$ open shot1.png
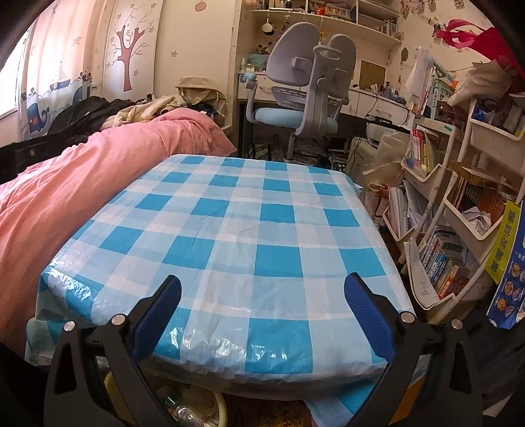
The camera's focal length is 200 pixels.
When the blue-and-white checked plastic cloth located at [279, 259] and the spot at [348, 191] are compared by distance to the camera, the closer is the blue-and-white checked plastic cloth located at [279, 259].
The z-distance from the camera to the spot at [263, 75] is 1.05 m.
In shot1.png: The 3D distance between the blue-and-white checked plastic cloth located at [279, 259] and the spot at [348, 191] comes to 0.27 m.
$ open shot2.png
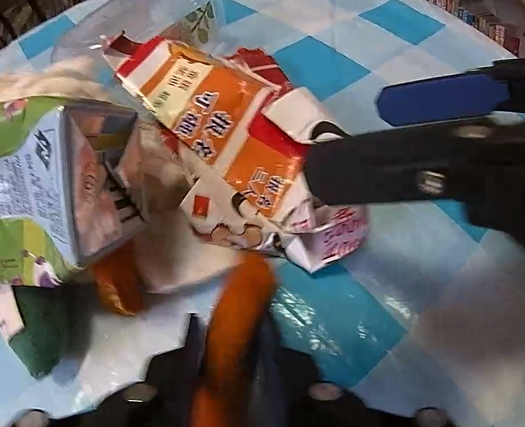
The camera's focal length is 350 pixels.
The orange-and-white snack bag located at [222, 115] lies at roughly 0.14 m from the camera.
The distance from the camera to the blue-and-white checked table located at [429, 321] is 0.12 m.
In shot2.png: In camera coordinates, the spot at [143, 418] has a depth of 0.07 m.
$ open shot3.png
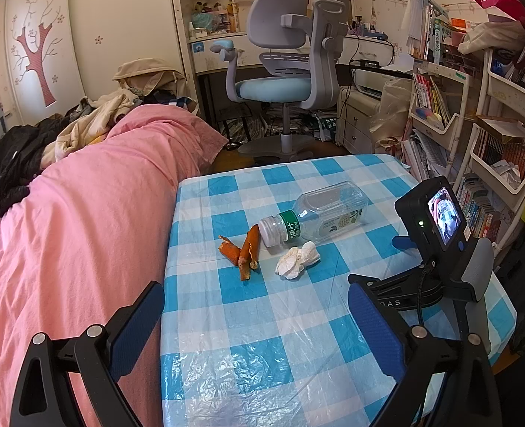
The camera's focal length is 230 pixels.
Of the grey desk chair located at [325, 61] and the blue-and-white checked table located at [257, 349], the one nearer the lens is the blue-and-white checked table.
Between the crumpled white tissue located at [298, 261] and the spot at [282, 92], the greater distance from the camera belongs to the spot at [282, 92].
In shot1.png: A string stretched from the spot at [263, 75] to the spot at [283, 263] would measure 1.28 m.
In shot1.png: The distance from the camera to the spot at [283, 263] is 0.23 m.
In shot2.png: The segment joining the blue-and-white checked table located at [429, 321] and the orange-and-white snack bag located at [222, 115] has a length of 0.12 m.
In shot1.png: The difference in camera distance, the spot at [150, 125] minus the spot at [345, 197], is 0.23 m.
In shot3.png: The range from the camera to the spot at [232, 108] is 1.55 m.
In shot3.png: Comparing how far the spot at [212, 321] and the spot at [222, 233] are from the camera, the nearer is the spot at [212, 321].
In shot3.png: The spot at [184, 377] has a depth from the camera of 0.18 m.
